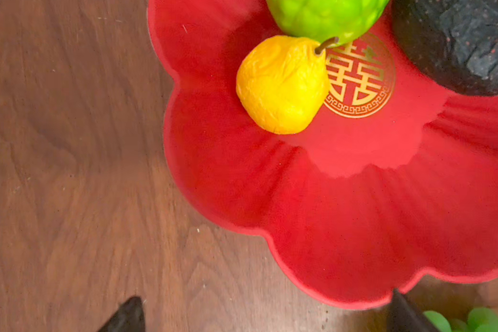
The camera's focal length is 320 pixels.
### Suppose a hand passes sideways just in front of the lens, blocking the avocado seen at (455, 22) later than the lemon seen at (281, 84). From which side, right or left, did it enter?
left

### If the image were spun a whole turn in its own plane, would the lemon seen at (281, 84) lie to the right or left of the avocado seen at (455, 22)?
left

